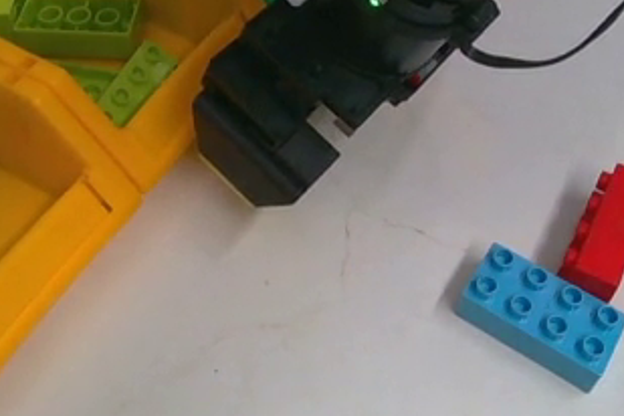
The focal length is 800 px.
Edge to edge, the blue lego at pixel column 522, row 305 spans 3.5cm.
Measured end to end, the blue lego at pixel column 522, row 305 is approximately 6.1cm.
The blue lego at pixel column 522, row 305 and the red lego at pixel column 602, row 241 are 4.5cm apart.
